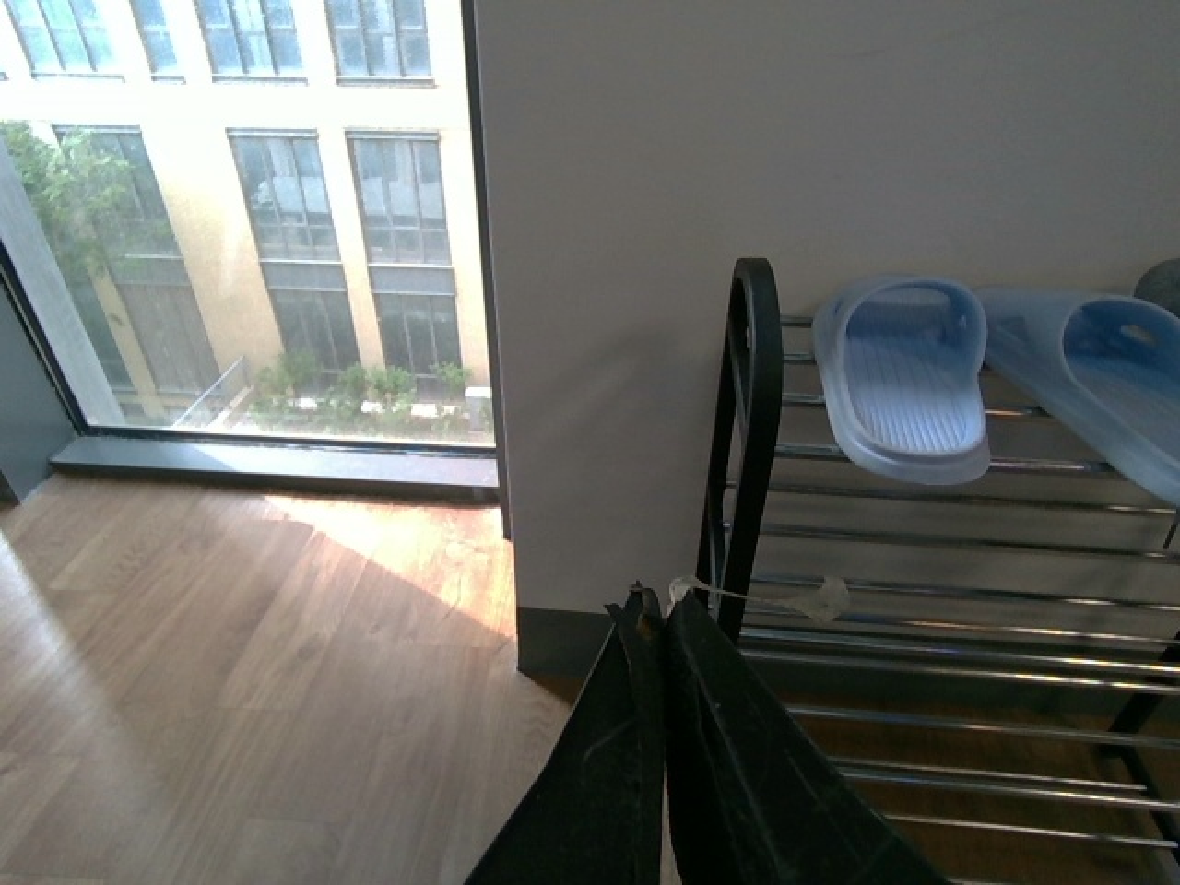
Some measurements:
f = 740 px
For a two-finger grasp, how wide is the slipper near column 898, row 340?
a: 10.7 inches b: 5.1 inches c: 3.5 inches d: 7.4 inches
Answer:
c: 3.5 inches
